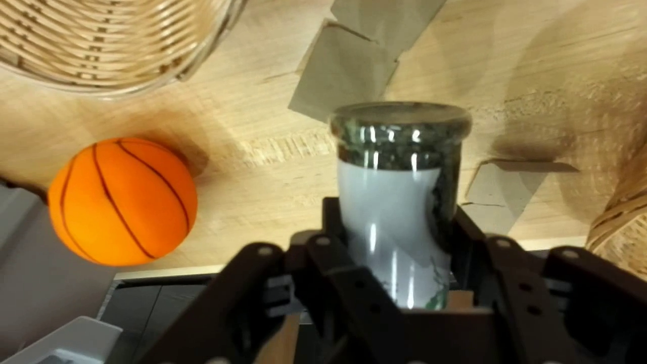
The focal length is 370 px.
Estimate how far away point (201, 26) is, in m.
0.145
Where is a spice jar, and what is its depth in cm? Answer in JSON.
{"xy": [401, 138], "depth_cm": 12.3}
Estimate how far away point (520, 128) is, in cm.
21.9
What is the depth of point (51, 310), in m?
0.299
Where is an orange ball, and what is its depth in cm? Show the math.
Pixel: (122, 196)
Opposite edges: (117, 138), (128, 265)
Apparent span = sqrt((128 - 117)**2 + (265 - 138)**2) = 127 px
Physical span ~ 8.1 cm
Distance = focal length * physical span / apparent span = 370 * 8.1 / 127 = 23.6 cm
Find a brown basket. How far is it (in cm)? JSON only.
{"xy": [102, 48], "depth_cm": 17.1}
